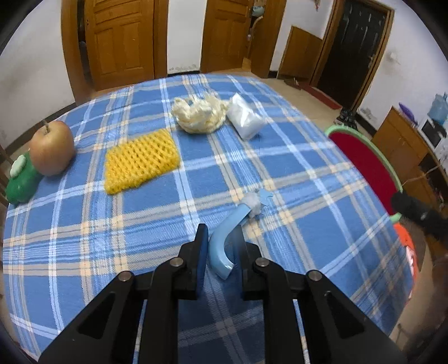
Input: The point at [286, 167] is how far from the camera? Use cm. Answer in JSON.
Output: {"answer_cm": 19.3}
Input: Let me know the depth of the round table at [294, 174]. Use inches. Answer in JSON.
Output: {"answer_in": 7.4}
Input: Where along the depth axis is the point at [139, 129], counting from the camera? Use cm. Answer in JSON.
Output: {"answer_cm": 20.3}
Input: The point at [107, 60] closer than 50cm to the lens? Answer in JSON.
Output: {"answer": false}
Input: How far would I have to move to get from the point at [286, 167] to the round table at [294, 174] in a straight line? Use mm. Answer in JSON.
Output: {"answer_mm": 12}
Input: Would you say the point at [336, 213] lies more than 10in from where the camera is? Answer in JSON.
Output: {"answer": false}
